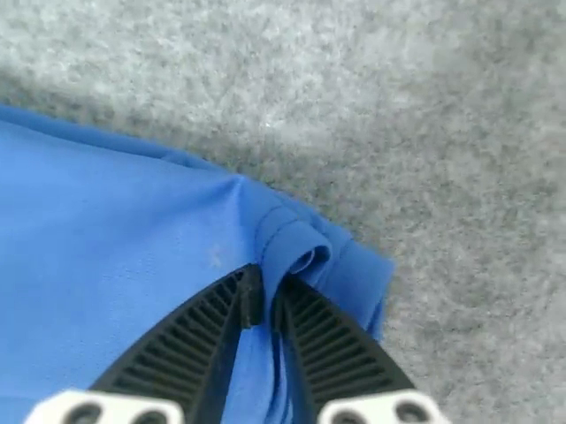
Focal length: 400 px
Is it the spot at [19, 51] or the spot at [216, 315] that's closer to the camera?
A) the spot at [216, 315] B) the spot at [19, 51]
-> A
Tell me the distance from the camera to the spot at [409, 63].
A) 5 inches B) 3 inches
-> A
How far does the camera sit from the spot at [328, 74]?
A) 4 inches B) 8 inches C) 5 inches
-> C
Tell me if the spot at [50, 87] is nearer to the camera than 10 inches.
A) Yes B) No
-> A
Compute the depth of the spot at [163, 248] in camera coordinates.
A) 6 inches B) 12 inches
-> A
